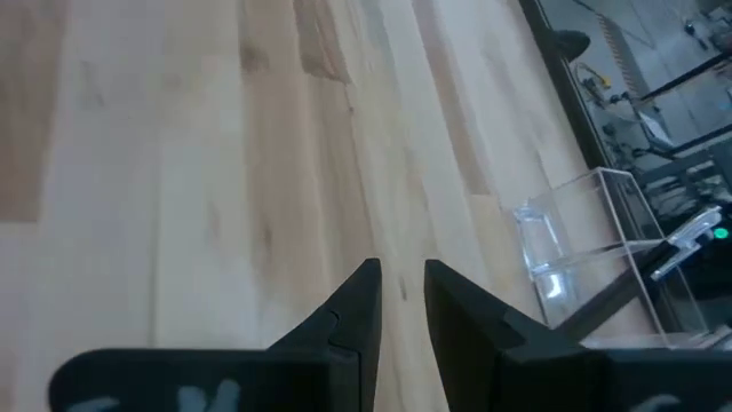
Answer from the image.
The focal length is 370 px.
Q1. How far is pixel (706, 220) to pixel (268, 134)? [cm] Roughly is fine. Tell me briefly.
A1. Close to 30 centimeters.

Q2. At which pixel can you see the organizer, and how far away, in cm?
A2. (605, 269), 27 centimeters

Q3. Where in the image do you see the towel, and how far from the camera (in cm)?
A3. This photo doesn't show any towel.

